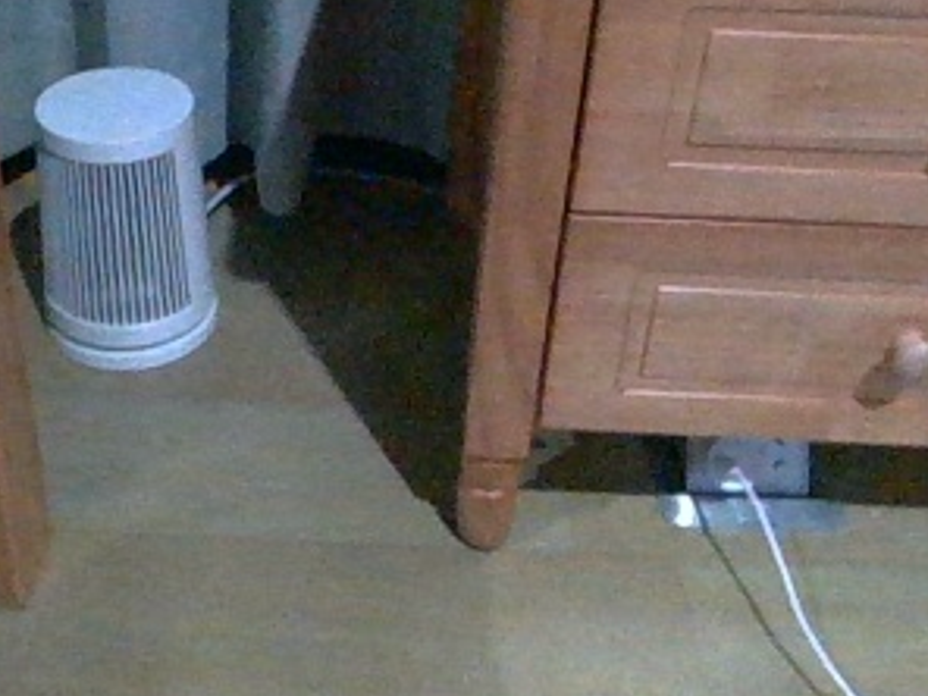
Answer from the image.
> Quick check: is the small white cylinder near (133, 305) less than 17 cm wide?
Yep.
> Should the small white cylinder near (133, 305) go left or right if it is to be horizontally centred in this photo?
Right.
